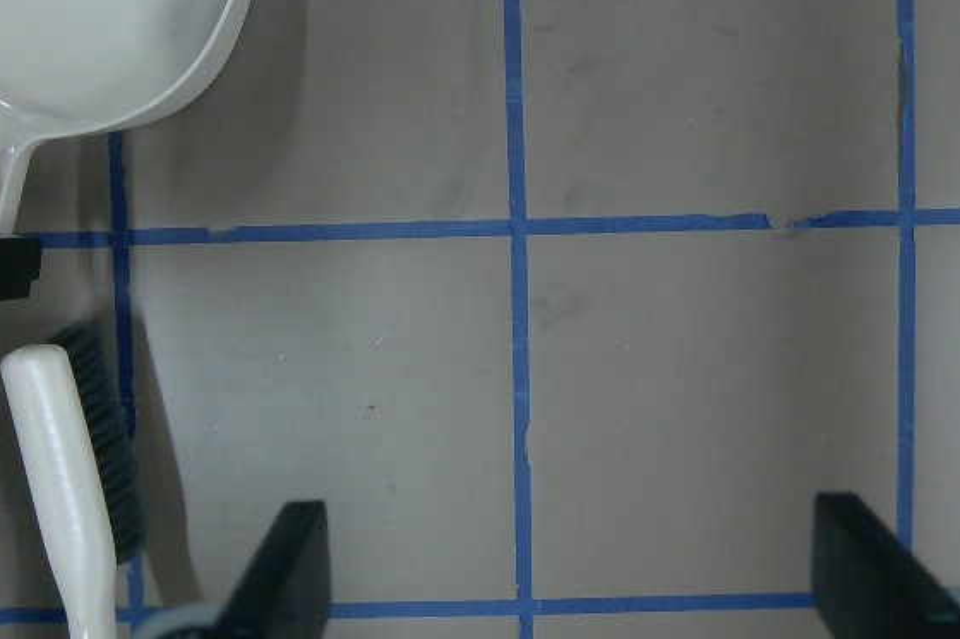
1. fingertips—the handle at (43,394) distance?
roughly 381 mm
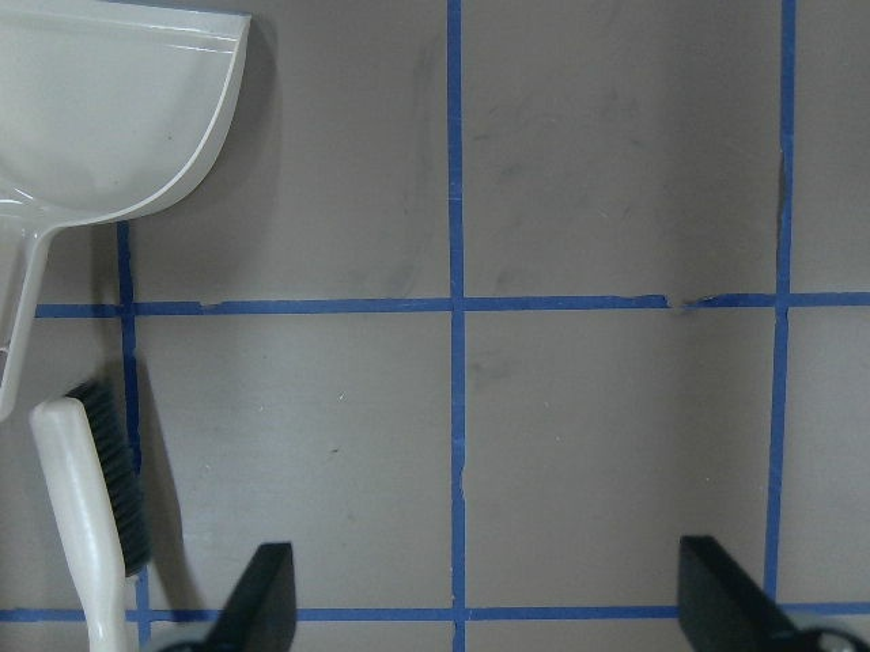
2. fingertips—the handle at (59,421) distance?
roughly 363 mm
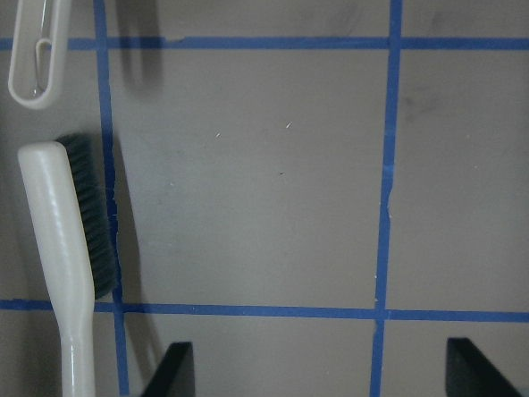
3. fingertips—the handle at (45,4) distance?
roughly 278 mm
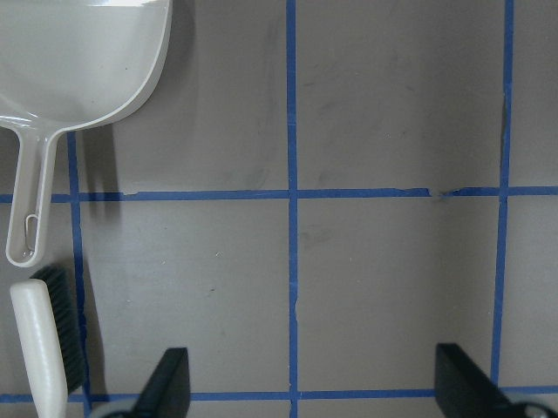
4. fingertips—the handle at (37,148) distance?
roughly 345 mm
